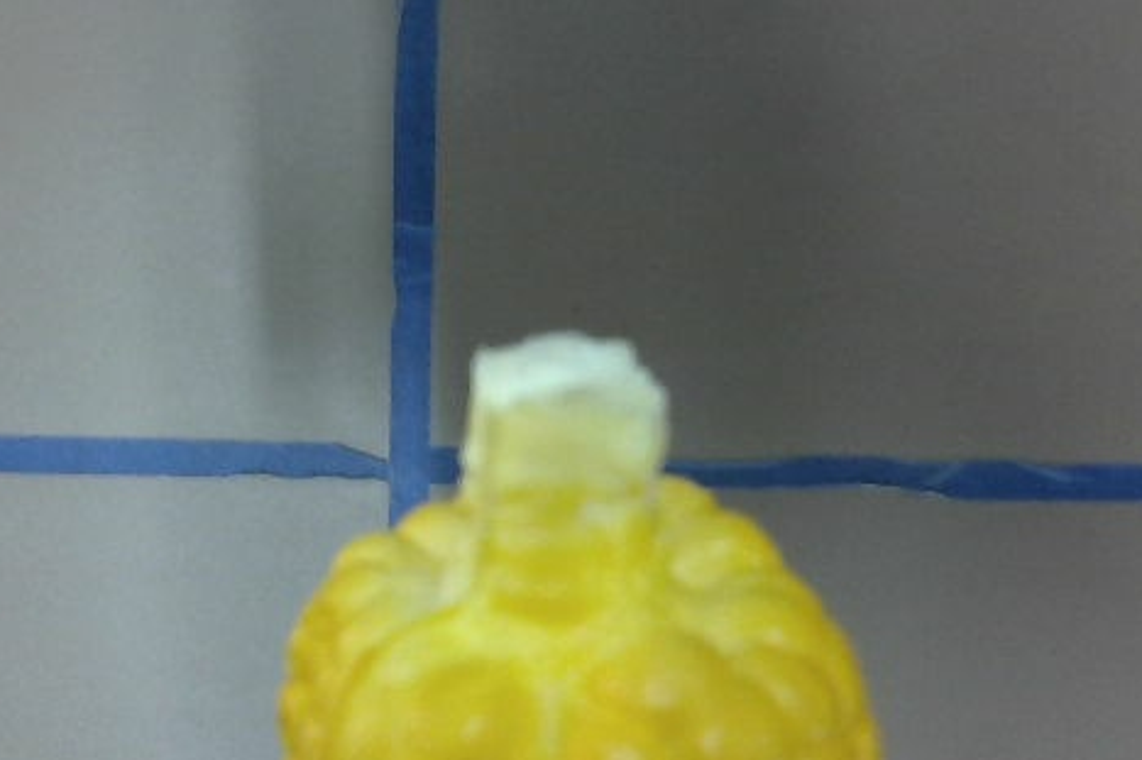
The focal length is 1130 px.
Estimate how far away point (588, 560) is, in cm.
11.3
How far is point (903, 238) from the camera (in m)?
0.28
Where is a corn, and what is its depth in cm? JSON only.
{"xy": [573, 712], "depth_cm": 10.4}
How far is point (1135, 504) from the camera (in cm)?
28.8
